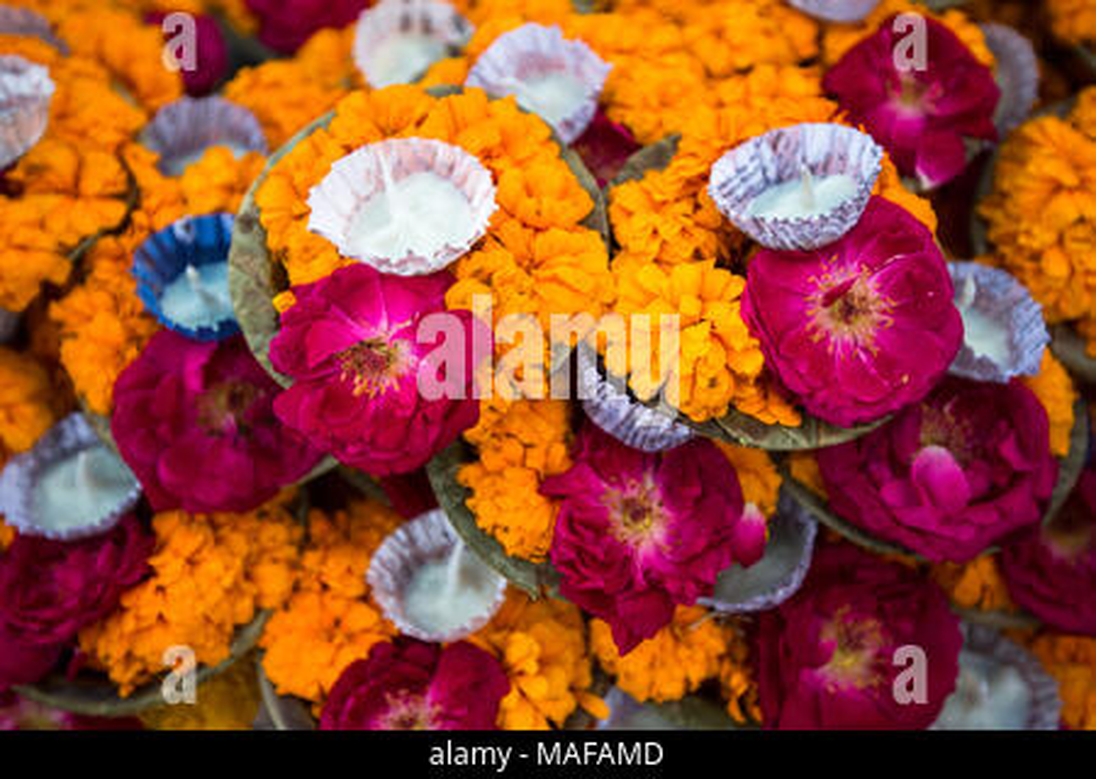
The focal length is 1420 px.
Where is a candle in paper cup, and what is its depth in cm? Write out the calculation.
Location: (405, 205)
Opposite edges: (312, 213), (493, 198)
Span in the image = sqrt((493 - 312)^2 + (213 - 198)^2) = 182 px
Physical span ≈ 4.7 cm
Distance = focal length * physical span / span in the image = 1420 * 4.7 / 182 = 36.7 cm
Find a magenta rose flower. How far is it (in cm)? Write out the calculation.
Location: (948, 471)
Opposite edges: (831, 502), (1048, 444)
Span in the image = sqrt((1048 - 831)^2 + (502 - 444)^2) = 225 px
Physical span ≈ 6.2 cm
Distance = focal length * physical span / span in the image = 1420 * 6.2 / 225 = 39.1 cm
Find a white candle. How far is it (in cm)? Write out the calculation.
Location: (410, 217)
Opposite edges: (349, 237), (466, 200)
Span in the image = sqrt((466 - 349)^2 + (237 - 200)^2) = 123 px
Physical span ≈ 3.2 cm
Distance = focal length * physical span / span in the image = 1420 * 3.2 / 123 = 36.9 cm
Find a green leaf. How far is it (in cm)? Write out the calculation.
Location: (259, 266)
Opposite edges: (259, 363), (298, 132)
Span in the image = sqrt((298 - 259)^2 + (363 - 132)^2) = 234 px
Physical span ≈ 6.2 cm
Distance = focal length * physical span / span in the image = 1420 * 6.2 / 234 = 37.6 cm
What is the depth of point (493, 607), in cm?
39.8
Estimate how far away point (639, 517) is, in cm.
37.1
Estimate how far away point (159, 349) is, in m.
0.397
